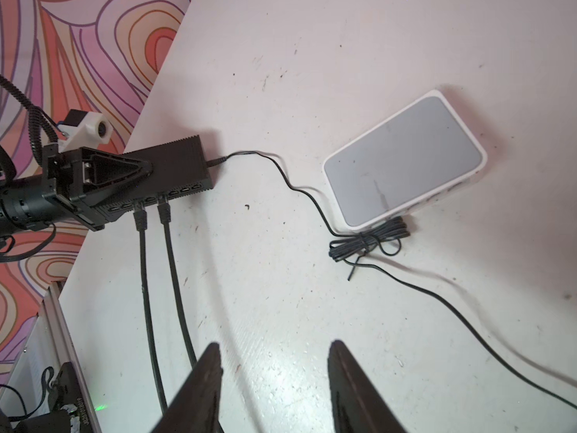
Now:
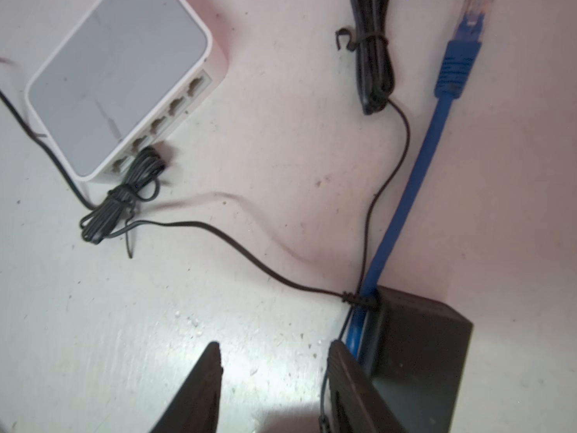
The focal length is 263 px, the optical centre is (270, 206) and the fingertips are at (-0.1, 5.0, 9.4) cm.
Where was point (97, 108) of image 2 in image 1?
[374, 185]
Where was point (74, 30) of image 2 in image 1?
[369, 133]
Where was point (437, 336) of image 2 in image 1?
out of view
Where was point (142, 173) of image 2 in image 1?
[389, 233]
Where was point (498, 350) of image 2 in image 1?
out of view
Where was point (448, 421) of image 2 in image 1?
out of view
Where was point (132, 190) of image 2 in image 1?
[378, 241]
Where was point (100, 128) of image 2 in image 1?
[373, 198]
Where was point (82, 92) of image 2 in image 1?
[365, 172]
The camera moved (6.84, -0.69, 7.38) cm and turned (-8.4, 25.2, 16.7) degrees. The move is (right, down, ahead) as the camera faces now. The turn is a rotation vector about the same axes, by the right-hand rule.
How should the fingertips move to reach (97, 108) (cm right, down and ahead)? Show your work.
Same point in image 1: (374, 185)
Lens distortion: small
Corrected for the turn = (374, 185) rotated by (8.4, -25.2, -16.7) degrees = (240, 136)
Disparity in x = 240 - 97 = 143 px
Pixels from centre = 240 - 270 = -30 px
Depth = (focal length * move right - pixels from centre * move ahead) / disparity = (263 * 6.84 - (-30) * 7.38) / 143 = (1798.92 - (-221.4)) / 143 = 2020.32 / 143 = 14.1 cm
Right of the camera ≈ -9.3 cm
Down from the camera ≈ -4.9 cm
From the fingertips = (right, down, depth) - fingertips = (-9.3, -4.9, 14.1) - (-0.1, 5.0, 9.4) = (-9.2, -9.9, 4.7) cm
Between the fingers? no
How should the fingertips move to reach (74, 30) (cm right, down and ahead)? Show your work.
Same point in image 1: (369, 133)
Lens distortion: small
Corrected for the turn = (369, 133) rotated by (8.4, -25.2, -16.7) degrees = (222, 85)
Disparity in x = 222 - 74 = 148 px
Pixels from centre = 222 - 270 = -48 px
Depth = (focal length * move right - pixels from centre * move ahead) / disparity = (263 * 6.84 - (-48) * 7.38) / 148 = (1798.92 - (-354.24)) / 148 = 2153.16 / 148 = 14.5 cm
Right of the camera ≈ -10.8 cm
Down from the camera ≈ -9.1 cm
From the fingertips = (right, down, depth) - fingertips = (-10.8, -9.1, 14.5) - (-0.1, 5.0, 9.4) = (-10.7, -14.1, 5.1) cm
Between the fingers? no
